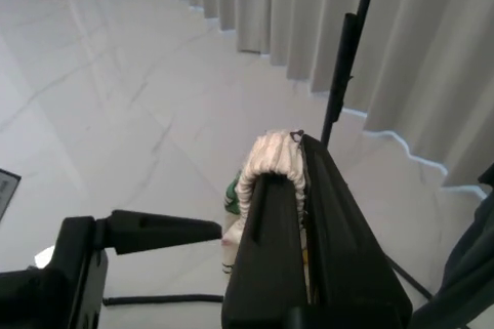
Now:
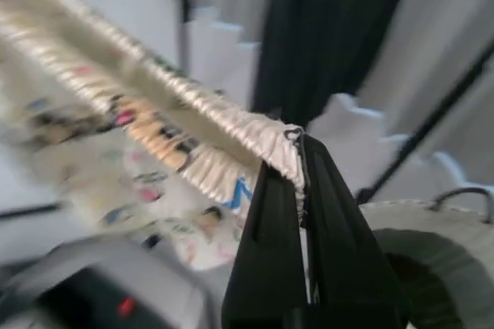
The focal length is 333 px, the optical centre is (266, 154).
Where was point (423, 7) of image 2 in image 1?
out of view
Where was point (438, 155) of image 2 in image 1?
out of view
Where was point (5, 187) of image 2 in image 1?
[129, 268]
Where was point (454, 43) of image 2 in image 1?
out of view
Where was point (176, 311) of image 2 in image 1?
out of view
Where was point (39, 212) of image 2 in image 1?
[155, 303]
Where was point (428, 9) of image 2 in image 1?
out of view
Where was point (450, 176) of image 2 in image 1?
out of view
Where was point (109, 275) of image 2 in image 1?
out of view
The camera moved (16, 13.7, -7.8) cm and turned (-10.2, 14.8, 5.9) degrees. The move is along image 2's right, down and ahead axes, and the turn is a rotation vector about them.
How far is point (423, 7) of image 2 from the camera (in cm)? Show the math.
Match in image 1: out of view, so can't triangulate
Depth ≈ 108.3 cm
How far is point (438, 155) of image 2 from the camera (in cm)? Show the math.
Match in image 1: out of view, so can't triangulate
Depth ≈ 138.0 cm
